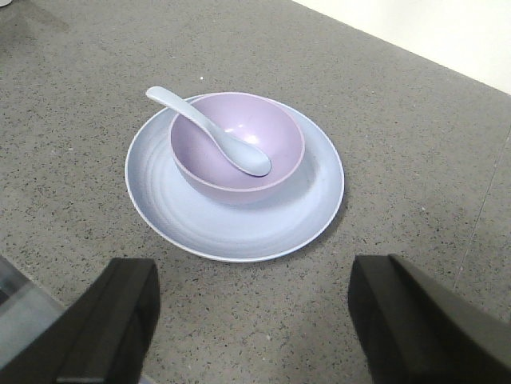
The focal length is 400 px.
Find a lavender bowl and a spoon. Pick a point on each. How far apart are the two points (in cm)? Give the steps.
Lavender bowl: pixel (249, 116), depth: about 44.5 cm
Spoon: pixel (243, 155), depth: about 43.2 cm
Offset across the image: about 4.5 cm
Depth offset = 44.5 - 43.2 = 1.3 cm
Distance = sqrt(offset across the image^2 + depth offset^2) = sqrt(4.5^2 + 1.3^2) = 4.7 cm
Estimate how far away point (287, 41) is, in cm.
63.5
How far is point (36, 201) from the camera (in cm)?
39.0
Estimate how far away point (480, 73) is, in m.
0.593
